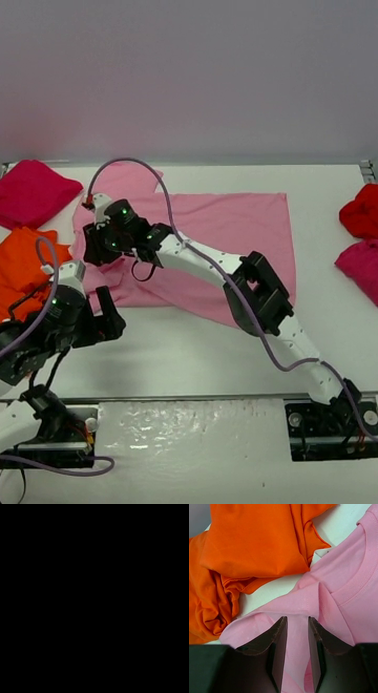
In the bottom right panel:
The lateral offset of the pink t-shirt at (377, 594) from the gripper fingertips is 9.7cm to the right.
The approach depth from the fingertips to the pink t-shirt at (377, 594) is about 4.4cm.
